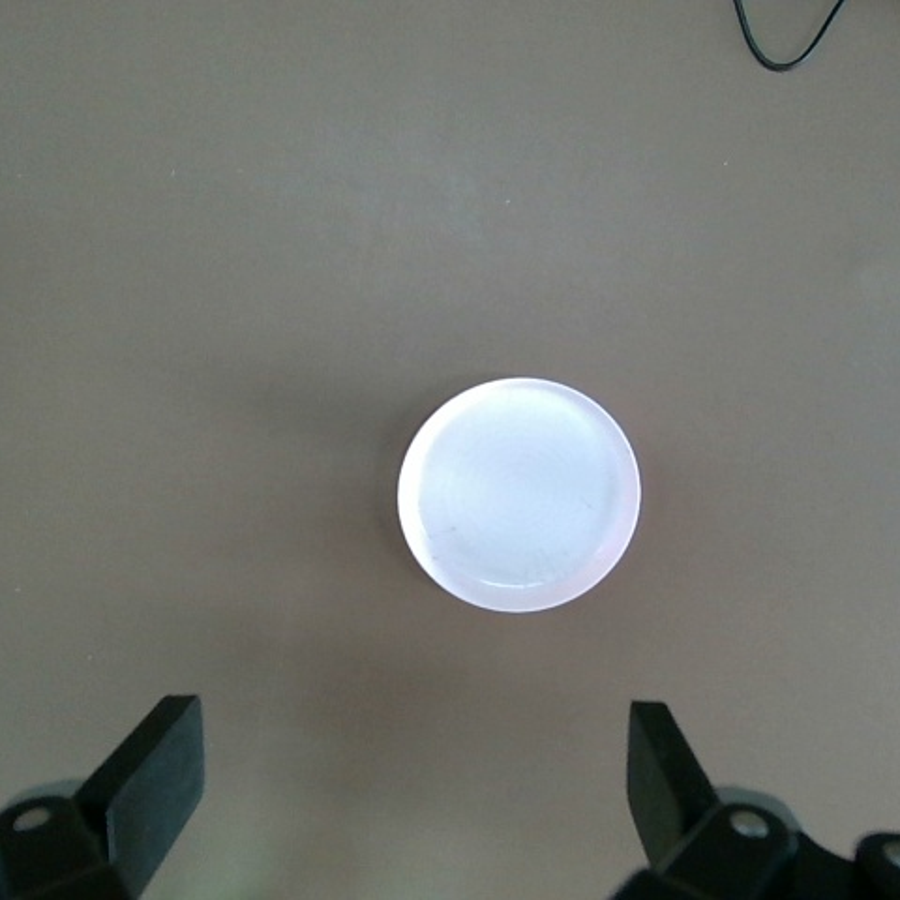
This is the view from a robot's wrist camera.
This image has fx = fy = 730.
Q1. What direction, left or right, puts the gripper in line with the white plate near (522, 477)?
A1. Right

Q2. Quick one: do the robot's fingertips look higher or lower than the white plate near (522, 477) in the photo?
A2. Lower

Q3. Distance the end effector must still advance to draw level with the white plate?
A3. 404 millimetres

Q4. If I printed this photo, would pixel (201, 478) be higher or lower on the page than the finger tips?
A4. Higher

